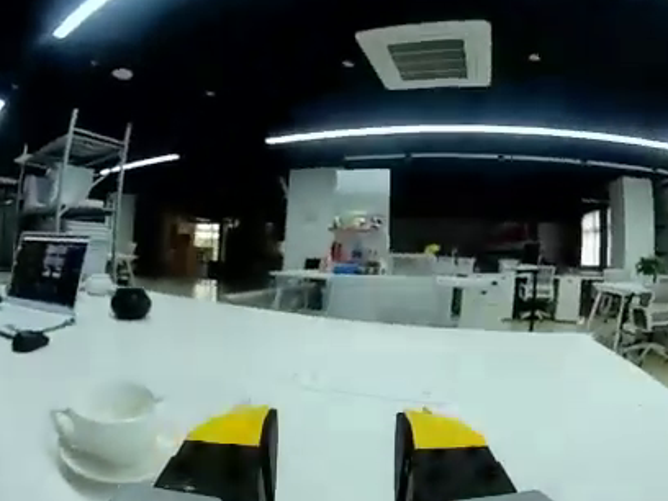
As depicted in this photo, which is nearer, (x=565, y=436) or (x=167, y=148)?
(x=565, y=436)

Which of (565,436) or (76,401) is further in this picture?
(565,436)

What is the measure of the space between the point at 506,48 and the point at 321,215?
407.3 centimetres

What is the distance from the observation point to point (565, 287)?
4395 millimetres

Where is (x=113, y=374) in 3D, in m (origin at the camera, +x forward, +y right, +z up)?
(0.487, -0.384, -0.216)

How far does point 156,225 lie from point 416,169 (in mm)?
4423

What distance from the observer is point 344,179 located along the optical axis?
4.489 m

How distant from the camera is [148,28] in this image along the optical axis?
2.012m

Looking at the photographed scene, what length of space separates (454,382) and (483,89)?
3.049 metres

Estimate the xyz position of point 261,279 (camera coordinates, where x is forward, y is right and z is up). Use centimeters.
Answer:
(547.1, -116.9, -46.1)

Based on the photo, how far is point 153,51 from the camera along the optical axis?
2.338m

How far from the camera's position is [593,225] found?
4507 millimetres

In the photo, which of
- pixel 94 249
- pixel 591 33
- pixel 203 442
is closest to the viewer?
pixel 203 442

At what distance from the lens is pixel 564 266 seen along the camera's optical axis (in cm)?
462.9

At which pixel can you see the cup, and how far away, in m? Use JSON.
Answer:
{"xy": [112, 428], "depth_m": 0.227}

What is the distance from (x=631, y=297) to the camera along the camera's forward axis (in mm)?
2670

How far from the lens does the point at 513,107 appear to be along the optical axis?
117.46 inches

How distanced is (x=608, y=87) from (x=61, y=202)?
464.6 cm
